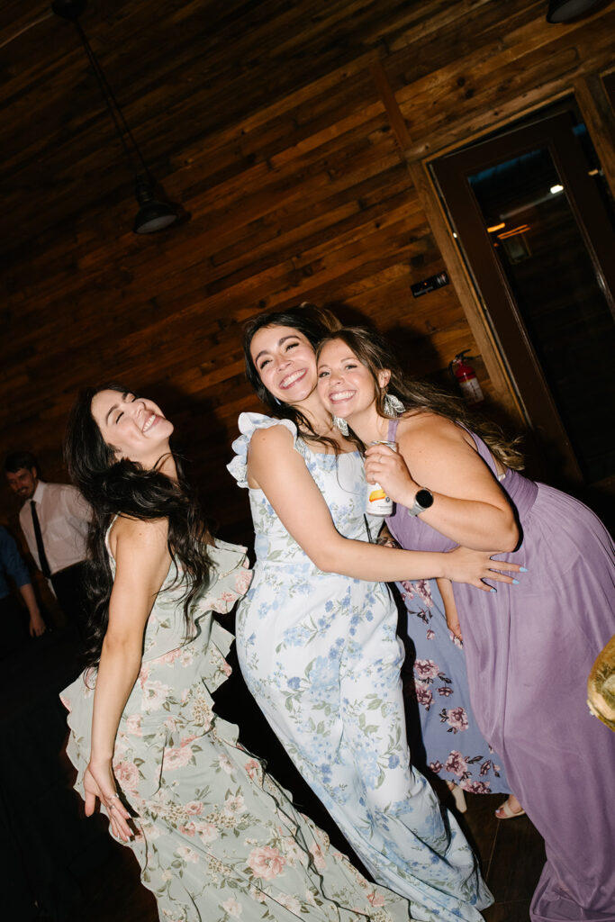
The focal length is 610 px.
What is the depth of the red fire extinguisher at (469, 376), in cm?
413.3
